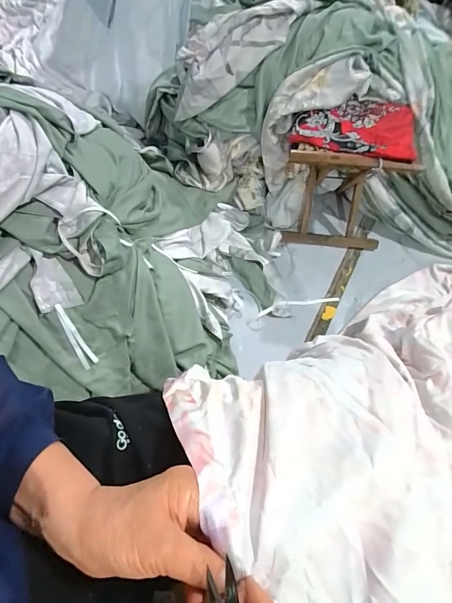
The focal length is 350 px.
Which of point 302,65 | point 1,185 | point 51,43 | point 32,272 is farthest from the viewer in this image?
point 51,43

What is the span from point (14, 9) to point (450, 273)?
8.374 ft

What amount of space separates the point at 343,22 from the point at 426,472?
1.096m

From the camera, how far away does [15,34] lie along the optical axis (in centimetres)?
171.9

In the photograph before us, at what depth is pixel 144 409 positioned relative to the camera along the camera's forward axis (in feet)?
1.224

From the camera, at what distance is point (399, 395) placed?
0.362 meters

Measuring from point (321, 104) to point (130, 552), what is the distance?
104.1 centimetres

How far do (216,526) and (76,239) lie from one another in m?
0.637

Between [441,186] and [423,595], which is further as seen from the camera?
[441,186]

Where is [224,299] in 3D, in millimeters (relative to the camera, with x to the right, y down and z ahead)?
(-5, -6, 921)

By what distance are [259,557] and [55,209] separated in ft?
2.250

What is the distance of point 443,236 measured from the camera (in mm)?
1093

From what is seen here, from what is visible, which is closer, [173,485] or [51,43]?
[173,485]

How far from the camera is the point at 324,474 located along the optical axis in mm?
288

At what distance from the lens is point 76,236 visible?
2.372 feet

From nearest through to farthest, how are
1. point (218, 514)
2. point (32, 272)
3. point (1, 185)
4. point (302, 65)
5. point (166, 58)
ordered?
point (218, 514) < point (1, 185) < point (32, 272) < point (302, 65) < point (166, 58)

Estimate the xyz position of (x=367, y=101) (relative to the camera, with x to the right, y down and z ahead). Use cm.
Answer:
(39.4, -55.4, 96.7)

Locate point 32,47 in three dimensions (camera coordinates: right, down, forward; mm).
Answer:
(-929, -1220, 1674)

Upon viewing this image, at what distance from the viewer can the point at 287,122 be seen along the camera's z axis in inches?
37.27

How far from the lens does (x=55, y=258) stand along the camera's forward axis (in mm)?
720

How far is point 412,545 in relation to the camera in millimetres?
273

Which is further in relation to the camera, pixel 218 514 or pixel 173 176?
pixel 173 176

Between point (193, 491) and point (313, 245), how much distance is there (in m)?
0.946
